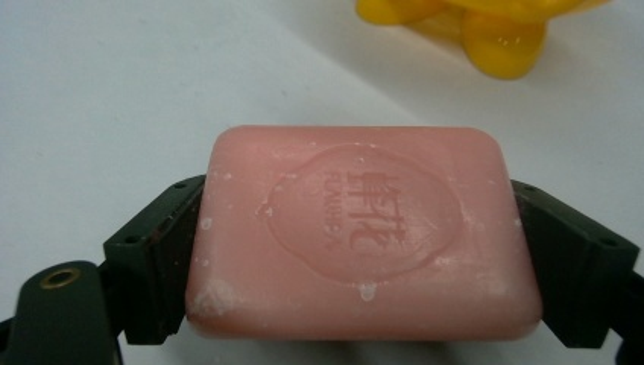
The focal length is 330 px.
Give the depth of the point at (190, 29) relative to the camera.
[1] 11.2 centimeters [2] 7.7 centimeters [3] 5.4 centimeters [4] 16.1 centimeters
[4] 16.1 centimeters
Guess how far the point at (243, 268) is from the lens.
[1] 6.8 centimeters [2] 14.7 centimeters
[1] 6.8 centimeters
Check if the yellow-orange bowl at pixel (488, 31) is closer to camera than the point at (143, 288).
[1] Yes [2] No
[2] No
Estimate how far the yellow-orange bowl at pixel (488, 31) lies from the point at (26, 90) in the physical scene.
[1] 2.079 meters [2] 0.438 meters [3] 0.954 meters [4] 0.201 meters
[4] 0.201 meters
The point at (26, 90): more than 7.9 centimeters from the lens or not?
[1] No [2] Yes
[2] Yes
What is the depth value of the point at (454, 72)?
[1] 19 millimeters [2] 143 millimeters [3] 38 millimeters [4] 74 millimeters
[2] 143 millimeters
